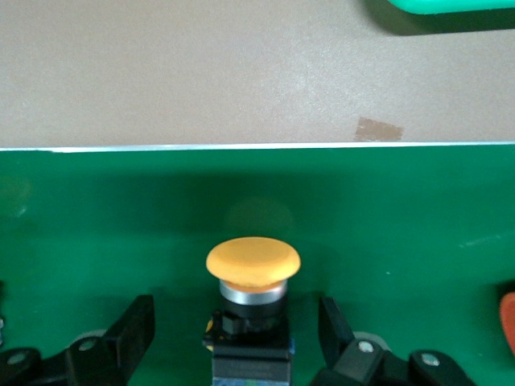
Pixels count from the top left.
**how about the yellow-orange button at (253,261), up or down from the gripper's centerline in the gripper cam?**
Up.

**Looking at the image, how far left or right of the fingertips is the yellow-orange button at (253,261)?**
Right 0.3 in.

